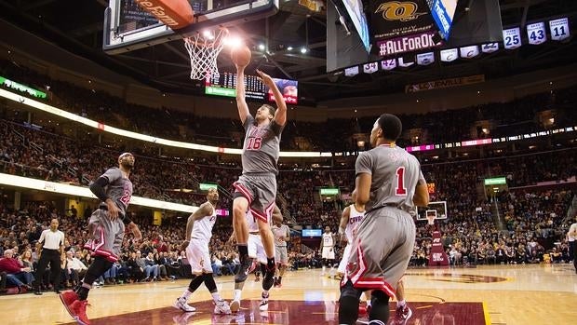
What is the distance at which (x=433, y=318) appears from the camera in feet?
16.1

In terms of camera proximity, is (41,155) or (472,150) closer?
(41,155)

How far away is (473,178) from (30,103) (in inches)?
1169

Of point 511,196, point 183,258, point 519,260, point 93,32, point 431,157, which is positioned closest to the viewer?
point 183,258

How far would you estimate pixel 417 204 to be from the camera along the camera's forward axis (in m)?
3.56

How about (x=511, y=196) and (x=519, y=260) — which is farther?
(x=511, y=196)

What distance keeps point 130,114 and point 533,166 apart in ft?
94.5

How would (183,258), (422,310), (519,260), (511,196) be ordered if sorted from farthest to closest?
(511,196)
(519,260)
(183,258)
(422,310)

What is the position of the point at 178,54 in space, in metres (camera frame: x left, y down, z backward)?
(6.96, -6.81, -30.12)

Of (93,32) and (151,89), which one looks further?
(151,89)

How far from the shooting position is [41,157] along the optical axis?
23875 millimetres

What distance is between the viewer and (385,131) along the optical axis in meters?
3.31

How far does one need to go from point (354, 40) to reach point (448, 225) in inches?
822

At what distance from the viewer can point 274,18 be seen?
968 inches

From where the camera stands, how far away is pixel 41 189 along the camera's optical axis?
2172 centimetres

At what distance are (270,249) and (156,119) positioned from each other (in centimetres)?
3080

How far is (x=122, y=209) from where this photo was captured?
534 cm

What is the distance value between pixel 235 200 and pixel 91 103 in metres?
27.6

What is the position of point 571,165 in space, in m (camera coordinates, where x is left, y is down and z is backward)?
(-19.21, 0.19, -32.38)

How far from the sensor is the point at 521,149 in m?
35.9

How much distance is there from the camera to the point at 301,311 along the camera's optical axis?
580 cm

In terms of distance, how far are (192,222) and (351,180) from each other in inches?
1284

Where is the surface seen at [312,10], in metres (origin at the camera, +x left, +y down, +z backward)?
(-0.98, -6.29, -19.80)
